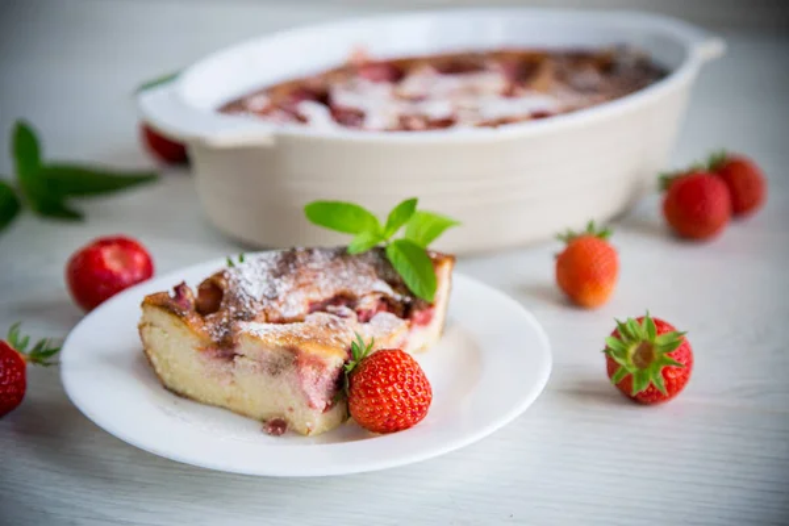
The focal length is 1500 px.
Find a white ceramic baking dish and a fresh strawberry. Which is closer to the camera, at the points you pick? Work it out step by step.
White ceramic baking dish: at (430, 163), depth ≈ 70.4 cm
Fresh strawberry: at (385, 389), depth ≈ 56.2 cm
Depths: 56.2 < 70.4
Closer: fresh strawberry
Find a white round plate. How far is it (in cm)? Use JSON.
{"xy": [230, 442], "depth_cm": 55.8}
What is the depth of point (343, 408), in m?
0.585
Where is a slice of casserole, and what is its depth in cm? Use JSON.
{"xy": [287, 330], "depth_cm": 58.9}
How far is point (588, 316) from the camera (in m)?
0.699
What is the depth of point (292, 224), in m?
0.738
